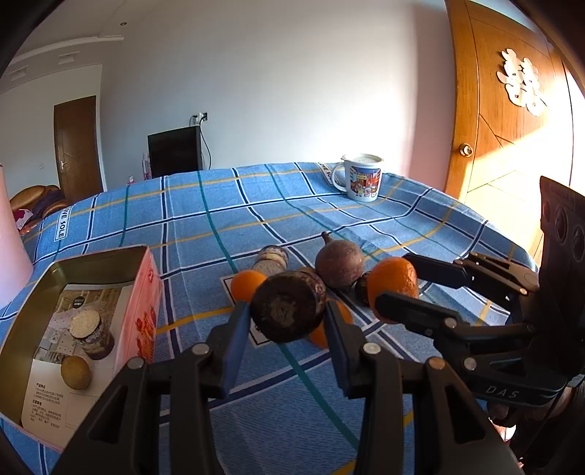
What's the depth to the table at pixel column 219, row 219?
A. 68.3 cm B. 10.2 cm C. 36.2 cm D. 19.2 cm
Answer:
C
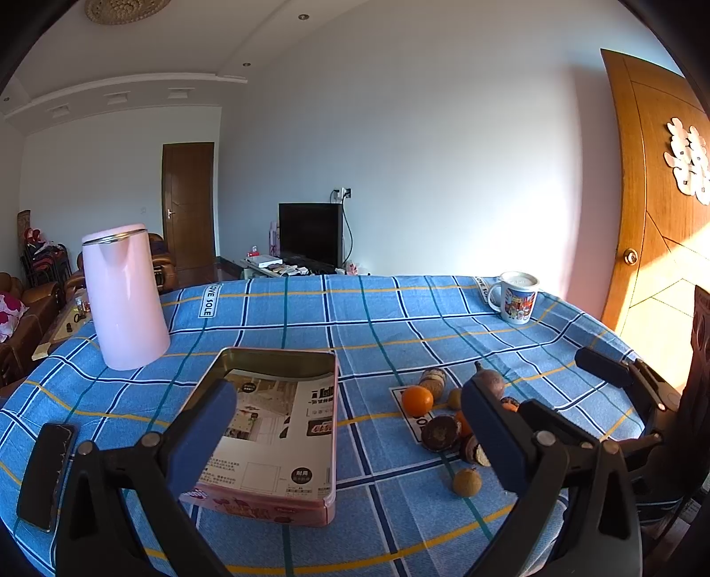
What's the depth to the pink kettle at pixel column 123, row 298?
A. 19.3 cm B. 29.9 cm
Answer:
B
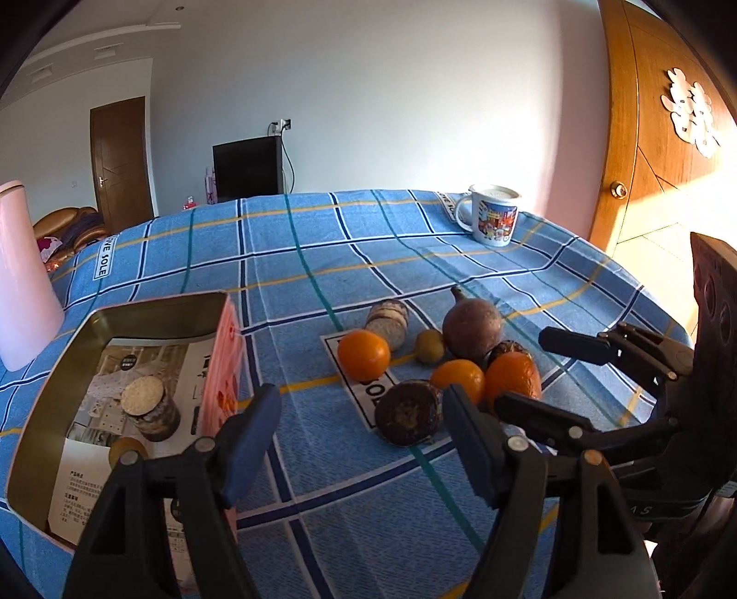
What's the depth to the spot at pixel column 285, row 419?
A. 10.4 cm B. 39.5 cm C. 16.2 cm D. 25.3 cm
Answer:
C
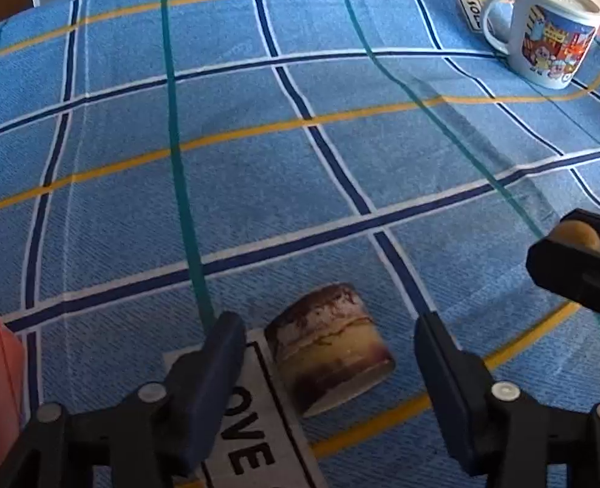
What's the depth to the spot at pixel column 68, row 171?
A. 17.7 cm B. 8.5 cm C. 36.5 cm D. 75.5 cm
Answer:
A
